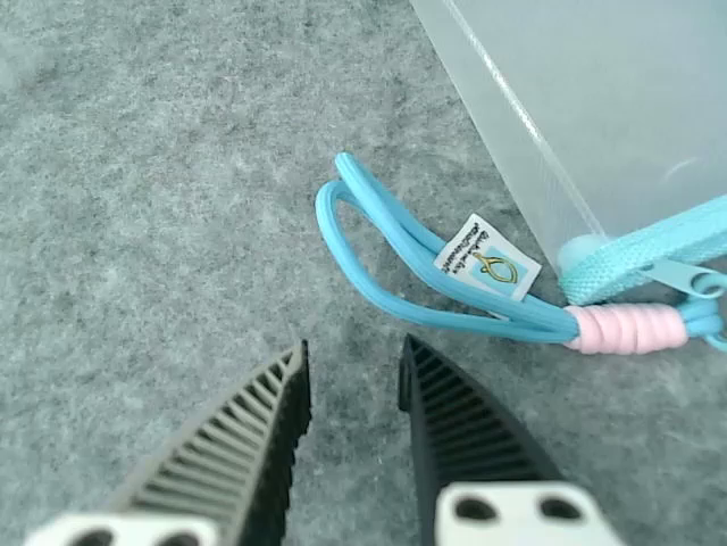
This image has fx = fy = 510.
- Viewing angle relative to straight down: 22°
